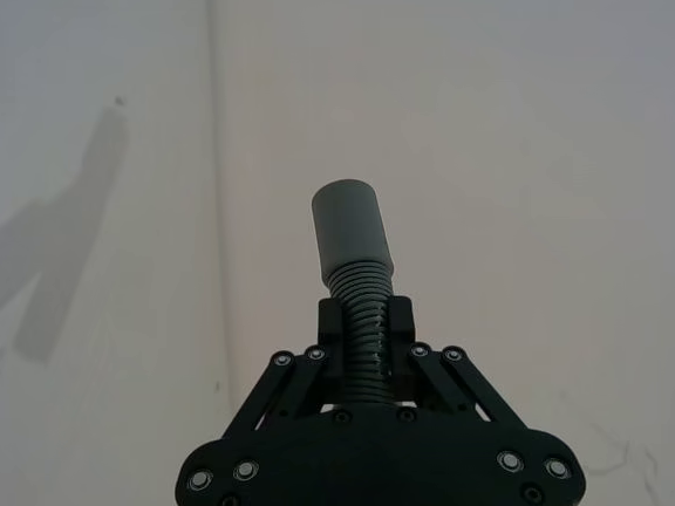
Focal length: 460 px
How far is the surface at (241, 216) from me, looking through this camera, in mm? 426 mm.
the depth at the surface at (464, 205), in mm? The surface at (464, 205) sits about 469 mm away.
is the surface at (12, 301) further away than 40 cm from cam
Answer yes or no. No
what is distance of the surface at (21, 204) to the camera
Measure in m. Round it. Somewhere near 0.20 m.
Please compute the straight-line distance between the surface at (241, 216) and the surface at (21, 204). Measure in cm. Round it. Roughly 23 cm in a straight line.
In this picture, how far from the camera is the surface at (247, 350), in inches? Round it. I'd estimate 18 in.
